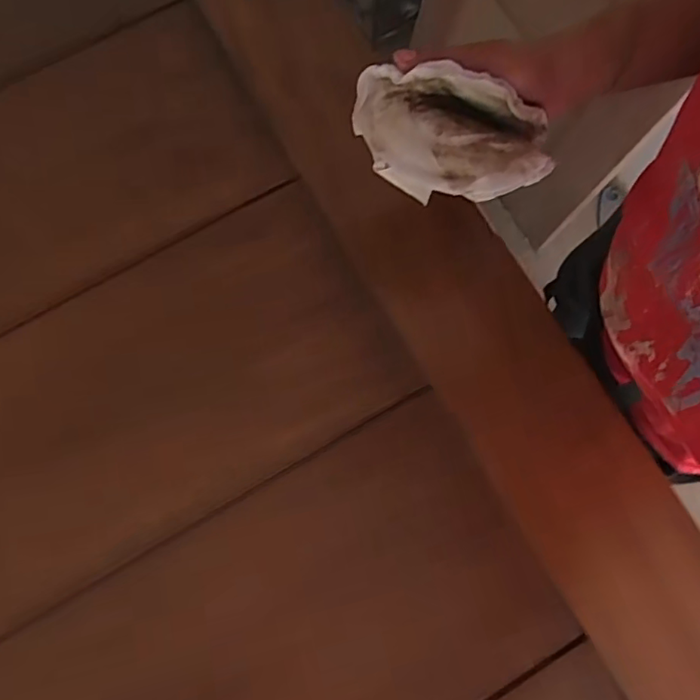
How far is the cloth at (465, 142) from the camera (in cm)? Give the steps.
Edge pixels: (352, 129), (547, 129)
Physical span ≈ 15.1 cm
Apparent span = 547 − 352 = 195 px
Focal length ≈ 570 px
Distance from the camera = focal length × physical span ÷ apparent span = 570 × 15.1 ÷ 195 = 44.1 cm
